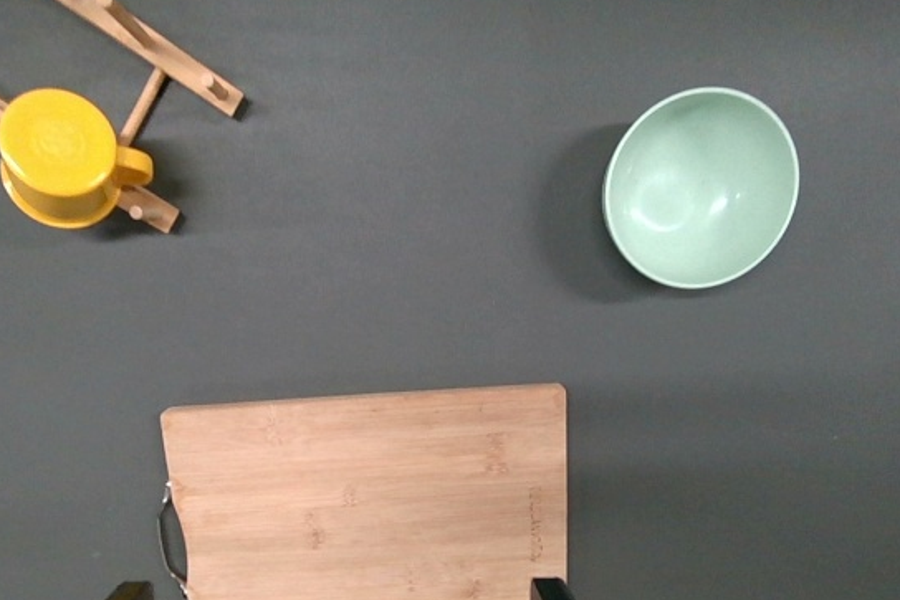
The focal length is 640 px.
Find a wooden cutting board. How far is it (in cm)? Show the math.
Position in the image: (374, 524)
Edges: (186, 538), (564, 515)
Size in pixels = √((564 − 186)² + (538 − 515)²) = 379 px
True size ≈ 32.1 cm
Distance = focal length × true size / size in pixels = 640 × 32.1 / 379 = 54.2 cm
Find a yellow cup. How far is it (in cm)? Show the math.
Position in the image: (67, 166)
Edges: (6, 109), (112, 209)
Size in pixels = √((112 − 6)² + (209 − 109)²) = 146 px
True size ≈ 9.1 cm
Distance = focal length × true size / size in pixels = 640 × 9.1 / 146 = 39.9 cm
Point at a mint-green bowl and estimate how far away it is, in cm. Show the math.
Position in the image: (702, 180)
Edges: (635, 121), (767, 253)
Size in pixels = √((767 − 635)² + (253 − 121)²) = 187 px
True size ≈ 13.4 cm
Distance = focal length × true size / size in pixels = 640 × 13.4 / 187 = 45.9 cm
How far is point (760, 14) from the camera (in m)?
0.465
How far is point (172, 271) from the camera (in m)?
0.508
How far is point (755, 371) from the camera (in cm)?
52.2
